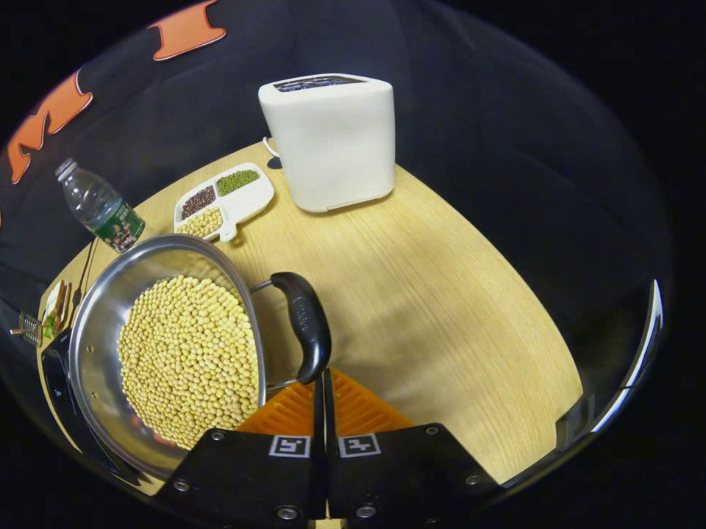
1. How far does the spot at pixel (348, 108) lie from the point of view of this shot? (Unit: metres) Leave out the unit.
0.152
2. I want to know how far the spot at pixel (507, 176) is from the camera. (Unit: metres) Leave out the unit.
0.450
3. Judging from the image, how far is the spot at pixel (507, 176) from the spot at pixel (339, 314)? (Unit: metres) Leave out the unit.
0.559
4. What's the camera depth reading for the spot at pixel (300, 419)? (Unit: metres) Leave out the unit.
0.079
5. Say the depth of the spot at pixel (318, 406). (Unit: metres) Leave out the unit.
0.090
6. Is the distance from the camera to the spot at pixel (162, 173) smaller than the distance from the camera to the spot at pixel (187, 319)? Return a boolean.
false
